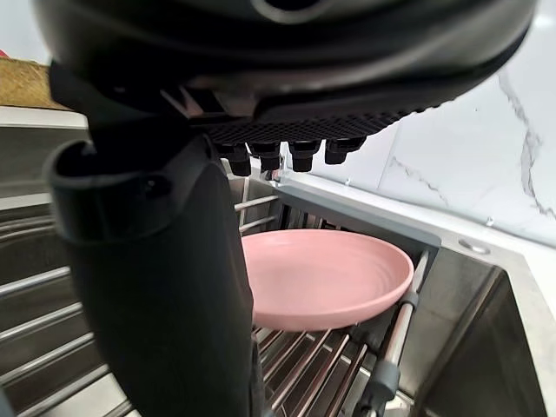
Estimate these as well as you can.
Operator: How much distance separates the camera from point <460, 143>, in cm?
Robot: Approx. 37.5 centimetres
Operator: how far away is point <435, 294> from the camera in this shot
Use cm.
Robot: Approx. 29.5 centimetres
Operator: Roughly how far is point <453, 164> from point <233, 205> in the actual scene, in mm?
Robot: Approx. 419 millimetres
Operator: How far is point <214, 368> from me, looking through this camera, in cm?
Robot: Approx. 6.3 centimetres
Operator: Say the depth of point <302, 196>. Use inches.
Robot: Approx. 15.1 inches
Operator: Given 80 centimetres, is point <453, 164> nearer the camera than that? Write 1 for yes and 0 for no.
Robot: 1
